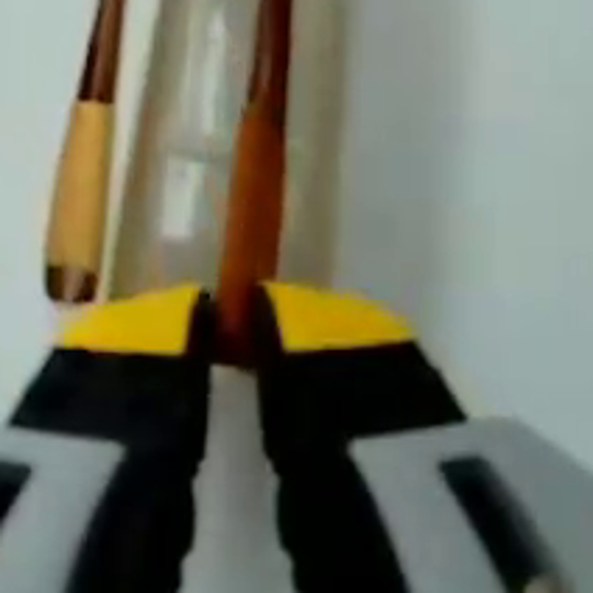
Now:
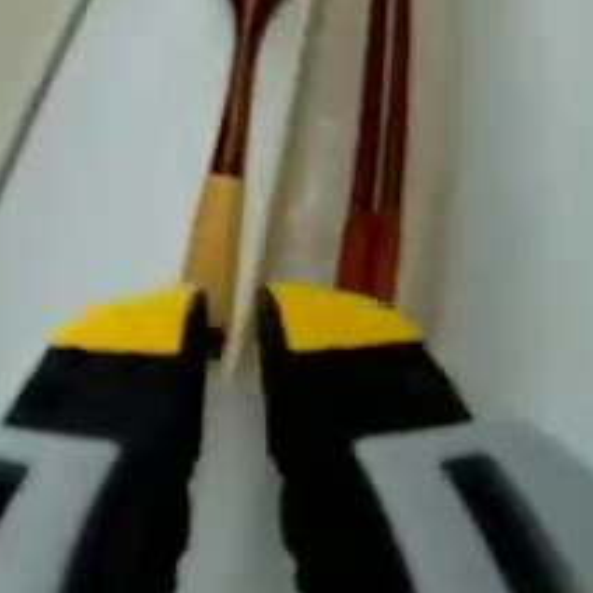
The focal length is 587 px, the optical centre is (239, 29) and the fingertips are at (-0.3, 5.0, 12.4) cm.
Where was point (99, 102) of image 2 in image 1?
out of view
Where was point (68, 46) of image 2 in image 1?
out of view
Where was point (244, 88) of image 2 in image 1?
[117, 5]
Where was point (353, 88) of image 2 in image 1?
[248, 14]
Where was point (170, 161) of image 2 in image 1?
[38, 87]
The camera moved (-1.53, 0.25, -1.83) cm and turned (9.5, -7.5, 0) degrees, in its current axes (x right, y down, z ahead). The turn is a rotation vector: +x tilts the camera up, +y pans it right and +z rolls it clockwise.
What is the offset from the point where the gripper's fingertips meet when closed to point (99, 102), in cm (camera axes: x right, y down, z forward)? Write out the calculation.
Match in image 1: out of view, so can't triangulate
Depth by eye ≈ 19.7 cm
Right of the camera = (x − centre x) × depth ÷ focal length = (99 − 239) × 19.7 ÷ 587 = -4.7 cm
Down from the camera = (y − centre y) × depth ÷ focal length = (102 − 29) × 19.7 ÷ 587 = 2.4 cm
Offset = (right, down, depth) − fingertips = (-4.7, 2.4, 19.7) − (-0.3, 5.0, 12.4) = (-4.4, -2.6, 7.3) cm
Would the fingertips close on that exact spot? no
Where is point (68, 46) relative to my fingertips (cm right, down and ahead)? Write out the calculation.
Match in image 1: out of view, so can't triangulate
Depth by eye ≈ 21.0 cm
Right of the camera ≈ -6.3 cm
Down from the camera ≈ 0.6 cm
Offset = (right, down, depth) − fingertips = (-6.3, 0.6, 21.0) − (-0.3, 5.0, 12.4) = (-6.0, -4.4, 8.6) cm
Would the fingertips close on that exact spot? no
